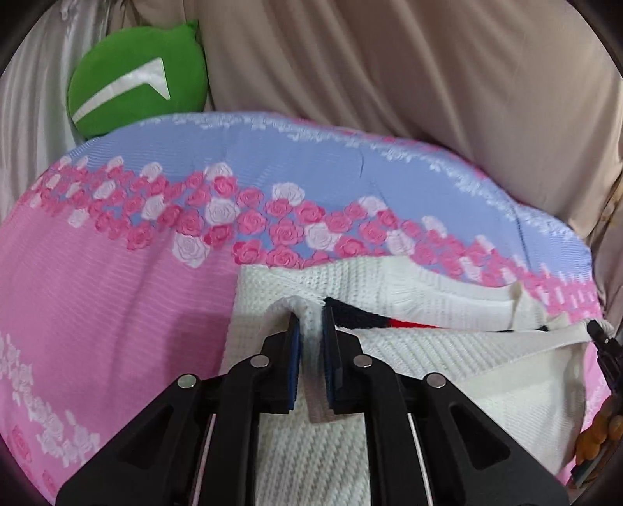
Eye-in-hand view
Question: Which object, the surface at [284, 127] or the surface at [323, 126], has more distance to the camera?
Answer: Probably the surface at [323, 126].

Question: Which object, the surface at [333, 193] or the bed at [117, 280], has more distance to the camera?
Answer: Probably the surface at [333, 193].

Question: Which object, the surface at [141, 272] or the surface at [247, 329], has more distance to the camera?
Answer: Probably the surface at [141, 272].

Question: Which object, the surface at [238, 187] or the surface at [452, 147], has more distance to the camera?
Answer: Probably the surface at [452, 147].

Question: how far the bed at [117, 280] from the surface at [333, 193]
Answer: My estimate is 24.8 cm.

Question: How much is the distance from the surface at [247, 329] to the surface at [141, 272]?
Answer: ~11.7 cm

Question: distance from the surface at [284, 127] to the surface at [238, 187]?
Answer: Best guess: 15.0 cm.

